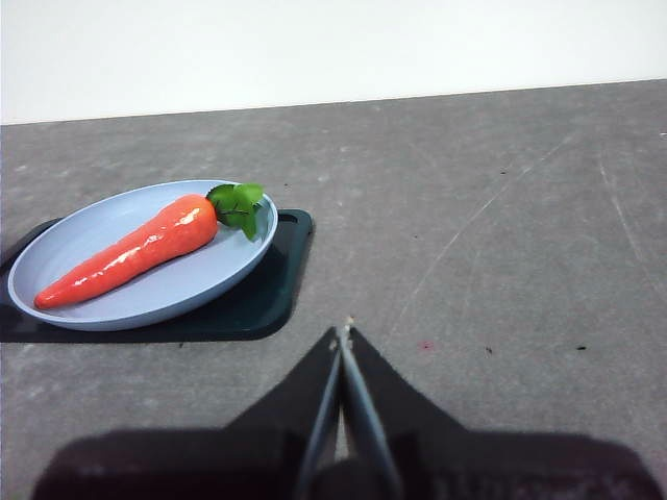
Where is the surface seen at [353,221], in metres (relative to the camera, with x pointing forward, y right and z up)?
(0.417, 0.011, 0.024)

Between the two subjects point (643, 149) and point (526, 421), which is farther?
point (643, 149)

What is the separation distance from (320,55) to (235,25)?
0.127 metres

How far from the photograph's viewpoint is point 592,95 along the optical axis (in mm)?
642

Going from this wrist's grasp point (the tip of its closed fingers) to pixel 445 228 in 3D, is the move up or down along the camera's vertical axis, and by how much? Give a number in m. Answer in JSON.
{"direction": "up", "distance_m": 0.046}

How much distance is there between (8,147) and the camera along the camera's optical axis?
26.59 inches

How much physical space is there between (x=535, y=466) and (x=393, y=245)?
1.075 ft

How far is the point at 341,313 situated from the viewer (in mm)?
317

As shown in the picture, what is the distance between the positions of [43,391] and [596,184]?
46.0 centimetres

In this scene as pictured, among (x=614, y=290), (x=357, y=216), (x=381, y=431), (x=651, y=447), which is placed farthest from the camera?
(x=357, y=216)

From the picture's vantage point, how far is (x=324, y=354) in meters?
0.109

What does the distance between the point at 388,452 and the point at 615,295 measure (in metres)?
0.289

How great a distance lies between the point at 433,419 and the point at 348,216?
0.348 metres

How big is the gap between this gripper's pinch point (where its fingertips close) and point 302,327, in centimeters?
18.9

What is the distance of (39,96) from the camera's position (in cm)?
74.6

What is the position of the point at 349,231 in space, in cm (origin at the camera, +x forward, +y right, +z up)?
(40.2, 0.7, 1.5)

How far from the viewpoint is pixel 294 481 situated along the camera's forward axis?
67 millimetres

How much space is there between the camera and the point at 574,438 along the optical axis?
5.7 centimetres

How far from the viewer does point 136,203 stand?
0.425 metres

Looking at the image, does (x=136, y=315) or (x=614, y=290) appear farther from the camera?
(x=614, y=290)

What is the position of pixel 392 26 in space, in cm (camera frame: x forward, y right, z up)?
(65.9, 7.1, 31.0)

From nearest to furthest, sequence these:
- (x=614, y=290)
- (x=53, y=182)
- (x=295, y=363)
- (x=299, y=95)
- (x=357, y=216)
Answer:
(x=295, y=363) → (x=614, y=290) → (x=357, y=216) → (x=53, y=182) → (x=299, y=95)

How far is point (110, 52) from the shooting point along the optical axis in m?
0.703

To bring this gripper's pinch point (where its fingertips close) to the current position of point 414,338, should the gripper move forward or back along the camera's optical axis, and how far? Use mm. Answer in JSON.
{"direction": "forward", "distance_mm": 168}

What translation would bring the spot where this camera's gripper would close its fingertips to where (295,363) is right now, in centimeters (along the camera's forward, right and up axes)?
(16.1, -2.9, -4.0)

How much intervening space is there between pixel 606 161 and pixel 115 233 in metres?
0.467

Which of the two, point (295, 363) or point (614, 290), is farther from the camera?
point (614, 290)
